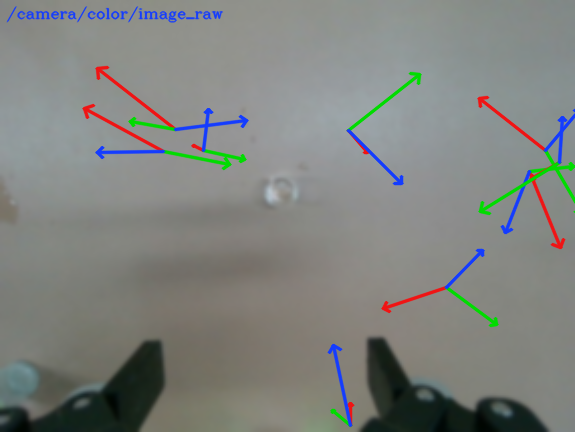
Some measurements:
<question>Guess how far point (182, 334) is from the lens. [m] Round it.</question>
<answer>0.65 metres.</answer>
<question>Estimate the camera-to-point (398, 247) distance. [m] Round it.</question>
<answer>0.61 metres.</answer>
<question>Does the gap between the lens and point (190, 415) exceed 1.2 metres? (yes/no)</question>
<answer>No.</answer>
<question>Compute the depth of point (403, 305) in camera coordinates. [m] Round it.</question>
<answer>0.63 metres.</answer>
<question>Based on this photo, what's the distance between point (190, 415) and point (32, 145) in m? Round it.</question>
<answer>0.58 metres.</answer>
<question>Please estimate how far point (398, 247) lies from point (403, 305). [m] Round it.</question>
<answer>0.11 metres.</answer>
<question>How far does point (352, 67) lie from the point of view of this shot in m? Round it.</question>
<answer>0.56 metres.</answer>
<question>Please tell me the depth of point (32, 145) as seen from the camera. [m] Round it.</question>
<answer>0.59 metres.</answer>
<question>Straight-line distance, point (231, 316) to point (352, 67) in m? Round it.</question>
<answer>0.48 metres.</answer>
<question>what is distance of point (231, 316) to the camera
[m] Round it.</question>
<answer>0.64 metres.</answer>
